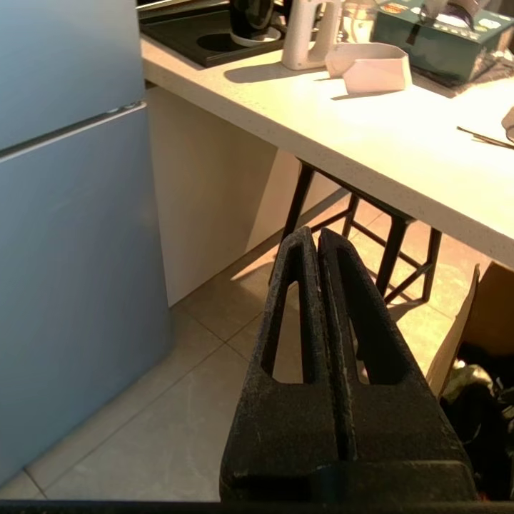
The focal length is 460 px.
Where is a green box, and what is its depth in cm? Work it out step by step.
Position in the image: (448, 47)
Endpoints: (373, 32), (493, 52)
Size in the image = √((493 − 373)² + (52 − 32)²) = 122 px
Real size ≈ 22.0 cm
Depth = focal length × real size ÷ size in the image = 460 × 22.0 ÷ 122 = 83.0 cm
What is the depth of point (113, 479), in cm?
108.6
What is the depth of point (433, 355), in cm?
139.7
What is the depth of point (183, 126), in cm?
101.5
